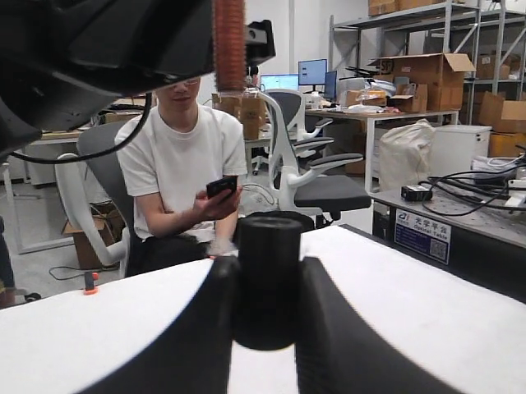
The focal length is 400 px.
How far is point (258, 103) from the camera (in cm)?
232.4
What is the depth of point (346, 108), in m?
3.495
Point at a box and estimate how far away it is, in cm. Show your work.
Position in the image: (501, 114)
Edges: (500, 132), (508, 100)
Apparent size = sqrt((508 - 500)**2 + (132 - 100)**2) = 33 px
Actual size ~ 27.1 cm
Distance = focal length * actual size / apparent size = 400 * 27.1 / 33 = 328.5 cm
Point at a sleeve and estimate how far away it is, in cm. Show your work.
Position in the image: (136, 164)
Edges: (123, 172), (152, 164)
Apparent size = sqrt((152 - 123)**2 + (172 - 164)**2) = 30 px
Actual size ~ 8.1 cm
Distance = focal length * actual size / apparent size = 400 * 8.1 / 30 = 108.0 cm
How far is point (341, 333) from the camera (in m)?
0.078
